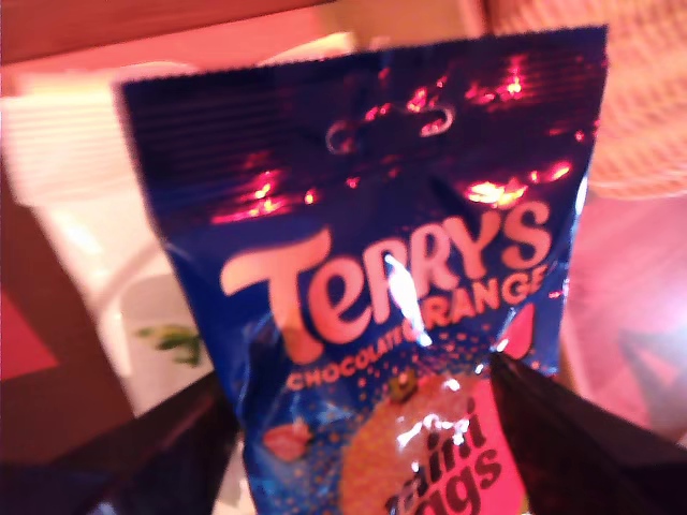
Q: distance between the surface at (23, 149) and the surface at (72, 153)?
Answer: 14 mm
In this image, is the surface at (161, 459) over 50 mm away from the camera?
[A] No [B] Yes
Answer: B
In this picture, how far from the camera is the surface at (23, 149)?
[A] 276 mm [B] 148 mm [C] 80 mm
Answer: B
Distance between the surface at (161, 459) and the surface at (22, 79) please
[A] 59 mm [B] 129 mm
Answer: B
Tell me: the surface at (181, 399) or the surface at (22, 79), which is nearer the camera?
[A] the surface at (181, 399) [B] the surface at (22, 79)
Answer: A
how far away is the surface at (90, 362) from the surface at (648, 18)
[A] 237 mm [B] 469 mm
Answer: A
